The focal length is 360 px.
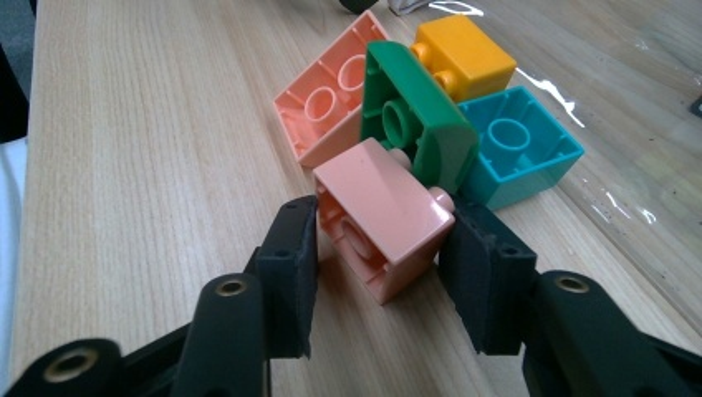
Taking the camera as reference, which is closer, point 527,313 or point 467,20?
point 527,313

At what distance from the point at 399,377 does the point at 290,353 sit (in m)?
0.038

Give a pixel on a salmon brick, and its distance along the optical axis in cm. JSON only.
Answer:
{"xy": [326, 106], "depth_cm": 12.9}

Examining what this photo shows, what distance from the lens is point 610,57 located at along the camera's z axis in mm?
166

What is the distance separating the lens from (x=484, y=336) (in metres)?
0.071

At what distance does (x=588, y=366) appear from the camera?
4.8 centimetres

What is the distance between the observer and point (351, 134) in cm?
11.9

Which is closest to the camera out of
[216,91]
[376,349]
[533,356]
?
[533,356]

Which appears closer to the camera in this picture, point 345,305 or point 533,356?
point 533,356

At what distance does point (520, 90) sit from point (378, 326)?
88 millimetres

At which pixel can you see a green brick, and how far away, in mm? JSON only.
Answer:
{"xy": [414, 124], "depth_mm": 77}

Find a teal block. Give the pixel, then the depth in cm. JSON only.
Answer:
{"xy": [519, 144], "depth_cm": 11.3}

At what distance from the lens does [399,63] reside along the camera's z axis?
8.4 cm

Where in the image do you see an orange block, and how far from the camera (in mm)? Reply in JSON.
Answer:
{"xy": [462, 53], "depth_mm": 116}

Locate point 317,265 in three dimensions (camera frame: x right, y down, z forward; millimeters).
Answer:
(-9, 18, 101)

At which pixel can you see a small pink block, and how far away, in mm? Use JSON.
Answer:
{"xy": [384, 219], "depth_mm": 75}

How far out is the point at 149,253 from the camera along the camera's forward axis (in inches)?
4.35

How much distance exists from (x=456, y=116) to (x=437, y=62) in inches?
1.92

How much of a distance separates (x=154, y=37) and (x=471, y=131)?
15.7 cm

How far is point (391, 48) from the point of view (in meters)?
0.087

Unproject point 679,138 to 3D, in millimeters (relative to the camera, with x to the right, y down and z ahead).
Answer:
(129, -24, 140)

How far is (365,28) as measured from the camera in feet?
0.397
